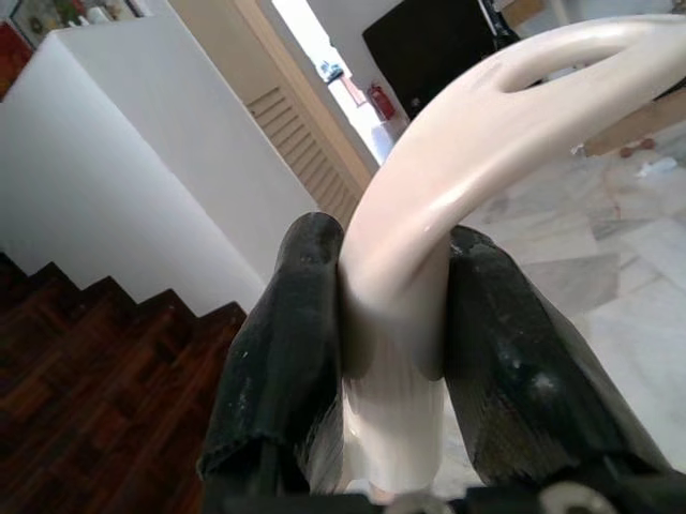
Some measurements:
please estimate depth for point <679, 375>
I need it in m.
Roughly 0.878 m.
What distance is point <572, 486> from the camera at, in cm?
About 6.4 cm.
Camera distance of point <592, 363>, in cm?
It's roughly 6.7 cm from the lens.
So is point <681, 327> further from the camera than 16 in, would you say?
yep
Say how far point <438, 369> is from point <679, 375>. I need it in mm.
Roughly 1062 mm.
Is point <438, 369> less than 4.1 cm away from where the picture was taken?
nope
